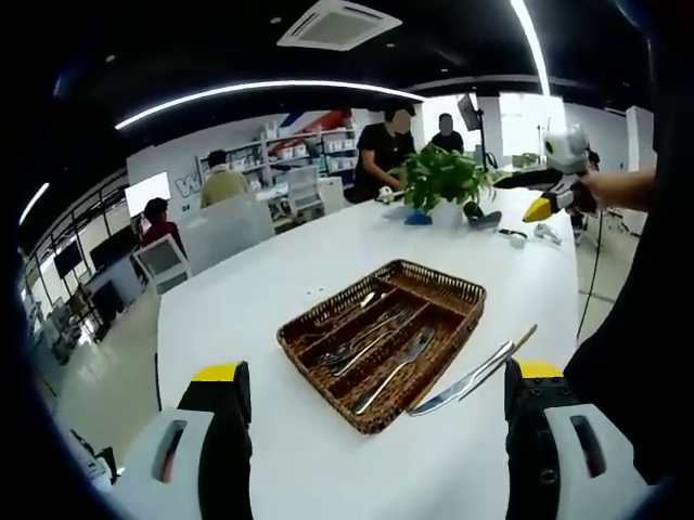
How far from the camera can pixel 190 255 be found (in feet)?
2.675

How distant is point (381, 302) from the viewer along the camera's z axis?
1.508 ft

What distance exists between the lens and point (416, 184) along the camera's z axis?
2.550 ft

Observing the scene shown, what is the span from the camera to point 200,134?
319.7 cm

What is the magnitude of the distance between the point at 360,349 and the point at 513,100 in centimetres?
560.3

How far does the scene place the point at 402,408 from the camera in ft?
0.909

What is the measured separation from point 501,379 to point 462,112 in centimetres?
238.3

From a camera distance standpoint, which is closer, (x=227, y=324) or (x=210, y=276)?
(x=227, y=324)

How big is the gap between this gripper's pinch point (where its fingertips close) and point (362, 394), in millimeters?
234

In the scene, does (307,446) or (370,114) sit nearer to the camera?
(307,446)

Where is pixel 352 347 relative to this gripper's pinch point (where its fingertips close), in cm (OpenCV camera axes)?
(-2.7, 9.5, 27.5)

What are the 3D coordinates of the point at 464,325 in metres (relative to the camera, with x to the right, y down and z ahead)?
(0.162, 0.100, 0.358)

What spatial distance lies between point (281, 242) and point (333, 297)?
2.029ft

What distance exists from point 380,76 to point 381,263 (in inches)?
189.67

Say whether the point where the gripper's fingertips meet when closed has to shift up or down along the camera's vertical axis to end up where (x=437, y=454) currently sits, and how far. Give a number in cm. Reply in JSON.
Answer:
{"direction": "down", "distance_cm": 19.0}

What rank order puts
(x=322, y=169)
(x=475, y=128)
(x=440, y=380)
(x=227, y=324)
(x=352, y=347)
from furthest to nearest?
(x=322, y=169) > (x=475, y=128) > (x=227, y=324) > (x=352, y=347) > (x=440, y=380)

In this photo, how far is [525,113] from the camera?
3134 mm

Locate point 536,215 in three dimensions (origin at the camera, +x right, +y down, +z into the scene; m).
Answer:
(0.225, -0.070, 0.243)

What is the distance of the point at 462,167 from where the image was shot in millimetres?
665

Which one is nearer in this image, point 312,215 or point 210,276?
point 210,276

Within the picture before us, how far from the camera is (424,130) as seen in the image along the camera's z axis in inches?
193.46

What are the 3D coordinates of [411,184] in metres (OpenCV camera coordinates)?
(0.155, -0.303, 0.795)

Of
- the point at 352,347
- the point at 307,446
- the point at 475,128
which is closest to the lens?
the point at 307,446

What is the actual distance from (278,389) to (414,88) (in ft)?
18.963

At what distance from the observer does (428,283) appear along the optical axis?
1.725ft

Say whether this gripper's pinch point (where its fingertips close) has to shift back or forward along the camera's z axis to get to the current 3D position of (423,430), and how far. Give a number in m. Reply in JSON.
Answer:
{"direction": "forward", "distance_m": 0.122}

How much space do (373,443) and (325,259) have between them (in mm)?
589
